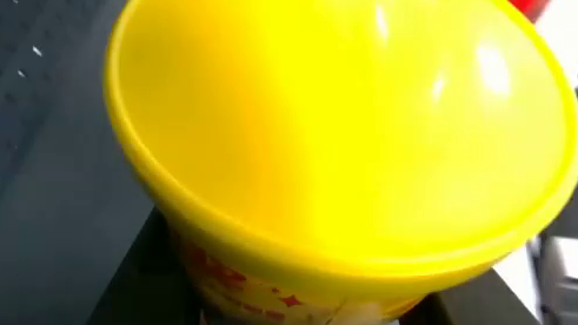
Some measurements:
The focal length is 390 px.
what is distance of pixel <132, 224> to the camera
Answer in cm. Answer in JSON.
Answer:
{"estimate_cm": 26.3}
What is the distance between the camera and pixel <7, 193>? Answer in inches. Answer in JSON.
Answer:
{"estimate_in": 10.4}
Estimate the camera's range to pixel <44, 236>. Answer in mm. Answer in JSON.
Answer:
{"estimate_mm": 249}
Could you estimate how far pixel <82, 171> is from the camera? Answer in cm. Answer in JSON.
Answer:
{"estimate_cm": 28.6}
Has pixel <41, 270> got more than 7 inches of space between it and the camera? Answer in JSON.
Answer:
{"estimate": true}
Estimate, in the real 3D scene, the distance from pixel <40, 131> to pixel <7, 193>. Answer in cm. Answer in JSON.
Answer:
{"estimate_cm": 6.1}
